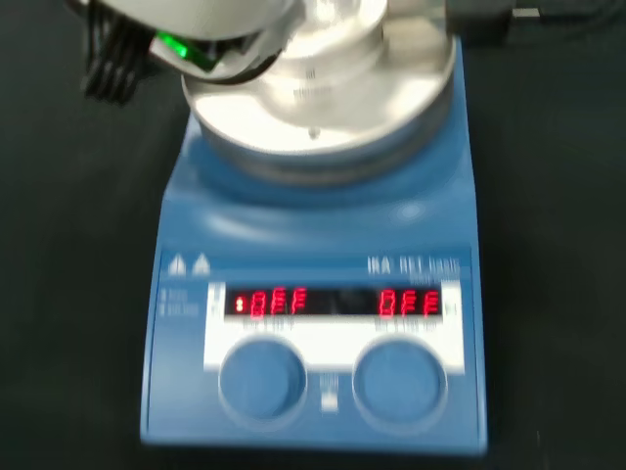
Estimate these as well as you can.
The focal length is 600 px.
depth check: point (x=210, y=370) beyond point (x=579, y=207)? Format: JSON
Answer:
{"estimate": false}
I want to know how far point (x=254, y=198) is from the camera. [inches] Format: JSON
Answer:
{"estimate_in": 12.6}
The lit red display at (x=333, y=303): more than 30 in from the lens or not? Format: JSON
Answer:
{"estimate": false}
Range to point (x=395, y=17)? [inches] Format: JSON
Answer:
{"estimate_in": 12.2}
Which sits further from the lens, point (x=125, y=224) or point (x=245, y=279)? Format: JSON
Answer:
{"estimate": "point (x=125, y=224)"}
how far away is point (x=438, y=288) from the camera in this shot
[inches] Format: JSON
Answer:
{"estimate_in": 11.2}
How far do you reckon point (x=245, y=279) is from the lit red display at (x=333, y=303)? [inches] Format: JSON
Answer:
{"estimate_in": 1.8}
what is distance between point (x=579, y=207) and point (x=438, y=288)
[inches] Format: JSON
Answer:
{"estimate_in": 4.8}
